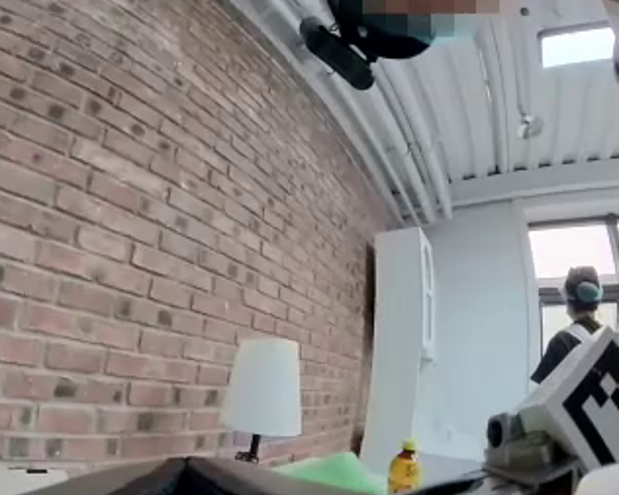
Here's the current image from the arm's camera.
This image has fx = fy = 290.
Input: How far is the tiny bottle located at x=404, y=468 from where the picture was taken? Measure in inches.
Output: The camera is 20.9 in from the tiny bottle located at x=404, y=468.
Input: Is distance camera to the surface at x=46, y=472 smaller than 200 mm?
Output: no
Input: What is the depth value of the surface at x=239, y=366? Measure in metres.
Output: Somewhere near 0.512 m.
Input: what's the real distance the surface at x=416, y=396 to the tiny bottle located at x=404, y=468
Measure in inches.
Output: I'd say 44.4 in.
